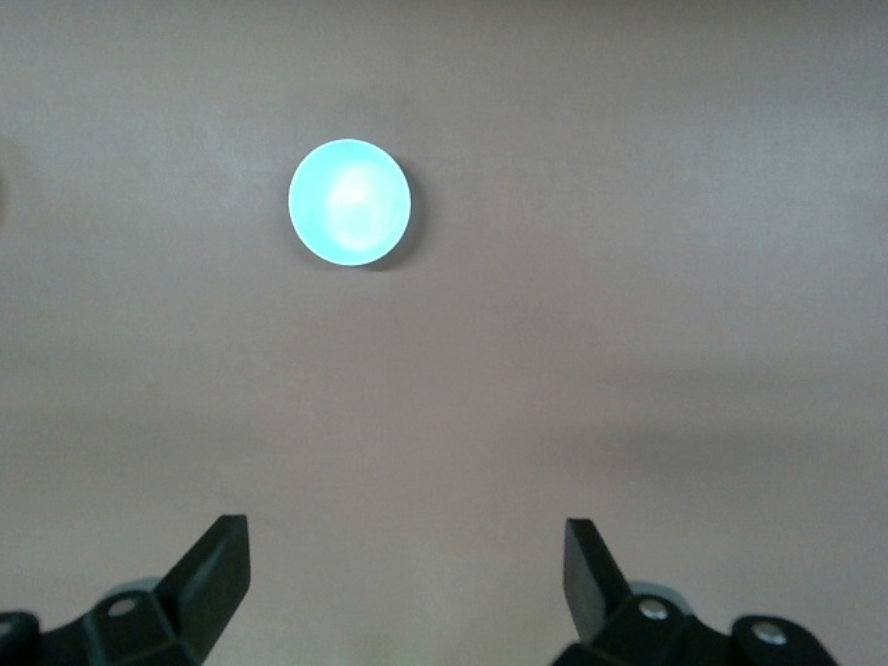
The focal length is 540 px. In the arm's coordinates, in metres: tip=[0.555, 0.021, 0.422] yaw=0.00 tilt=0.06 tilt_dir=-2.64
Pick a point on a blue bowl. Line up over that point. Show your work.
Blue bowl: at (350, 201)
Going straight down, the gripper lands at: (455, 333)
Error right in the picture: about -0.106 m
Error up in the picture: about 0.139 m
Picture right, in the arm's axes = (cos(yaw), sin(yaw)) = (cos(0.00), sin(0.00)) = (1.000, 0.000)
Picture up, in the arm's axes = (-sin(yaw), cos(yaw)) = (0.000, 1.000)
Move = error right * picture right + error up * picture up = -0.106 * (1.000, 0.000) + 0.139 * (0.000, 1.000) = (-0.106, 0.139) m
New position = tip + move = (0.555, 0.021) + (-0.106, 0.139) = (0.449, 0.160) m
Length of the move = sqrt((-0.106)^2 + 0.139^2) = 0.175 m
Already lined up (within 0.02 m)? 0.175 >= 0.02, so no
